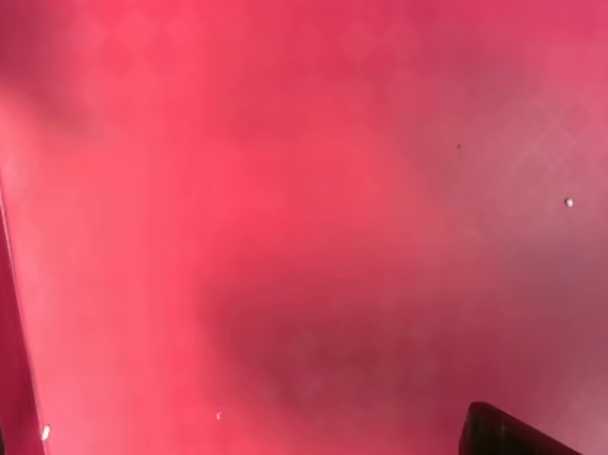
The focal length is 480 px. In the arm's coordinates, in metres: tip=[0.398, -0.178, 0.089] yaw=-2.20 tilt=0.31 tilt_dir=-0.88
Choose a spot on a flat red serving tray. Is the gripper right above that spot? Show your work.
Flat red serving tray: at (323, 214)
Where the gripper would land: (213, 304)
Offset right in the picture ≈ 0.044 m
Offset up in the picture ≈ 0.037 m
Picture right, in the arm's axes = (cos(yaw), sin(yaw)) = (cos(-2.20), sin(-2.20)) = (-0.589, -0.808)
Picture up, in the arm's axes = (-sin(yaw), cos(yaw)) = (0.808, -0.589)
Move = offset right × picture right + offset up × picture up = 0.044 × (-0.589, -0.808) + 0.037 × (0.808, -0.589) = (0.004, -0.057) m
New position = tip + move = (0.398, -0.178) + (0.004, -0.057) = (0.402, -0.235) m
Distance to move = √(0.004² + (-0.057)²) = 0.057 m
Lined up (within 0.02 m)? 0.057 ≥ 0.02, so no
